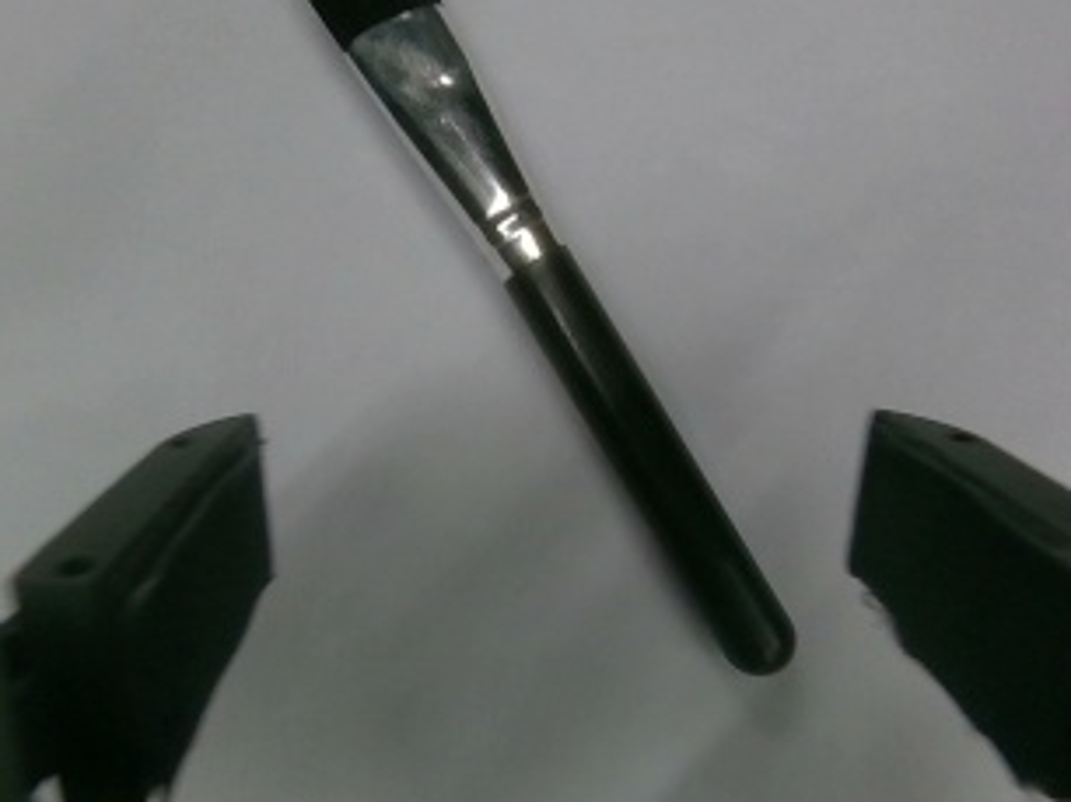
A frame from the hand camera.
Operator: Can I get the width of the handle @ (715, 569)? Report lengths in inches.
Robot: about 0.4 in
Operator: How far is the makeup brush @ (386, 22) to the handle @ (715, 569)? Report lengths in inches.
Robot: about 4.0 in
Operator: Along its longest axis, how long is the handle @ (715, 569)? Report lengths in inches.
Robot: about 3.0 in
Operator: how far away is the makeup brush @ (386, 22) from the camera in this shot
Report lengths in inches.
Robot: about 4.9 in
